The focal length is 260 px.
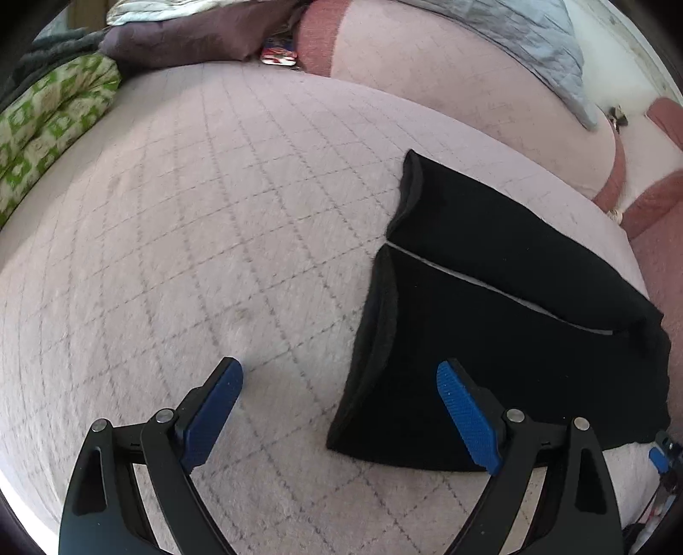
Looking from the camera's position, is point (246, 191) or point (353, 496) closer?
point (353, 496)

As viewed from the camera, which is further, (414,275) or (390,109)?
(390,109)

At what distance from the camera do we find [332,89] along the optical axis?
0.296 m

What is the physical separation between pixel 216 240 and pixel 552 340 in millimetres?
243

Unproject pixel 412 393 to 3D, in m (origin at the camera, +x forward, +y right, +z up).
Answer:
(0.115, 0.035, -0.052)

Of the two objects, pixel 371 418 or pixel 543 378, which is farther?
pixel 543 378

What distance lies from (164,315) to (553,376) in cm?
25.0

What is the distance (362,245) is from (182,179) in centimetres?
14.8

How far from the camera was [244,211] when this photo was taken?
158mm

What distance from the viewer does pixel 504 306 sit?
15.1cm

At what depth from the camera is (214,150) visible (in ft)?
0.611

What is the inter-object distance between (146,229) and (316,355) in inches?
5.52

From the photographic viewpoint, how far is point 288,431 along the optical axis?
0.103 meters

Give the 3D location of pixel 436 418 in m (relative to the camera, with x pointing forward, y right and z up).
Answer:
(0.111, 0.048, -0.065)

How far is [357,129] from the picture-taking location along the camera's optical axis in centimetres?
23.6

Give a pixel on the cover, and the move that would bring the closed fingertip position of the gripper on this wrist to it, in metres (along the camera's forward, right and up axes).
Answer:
[192, 222], offset (0.017, -0.095, 0.076)

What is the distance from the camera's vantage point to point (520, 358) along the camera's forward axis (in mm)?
134

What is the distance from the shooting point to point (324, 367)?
0.121 m
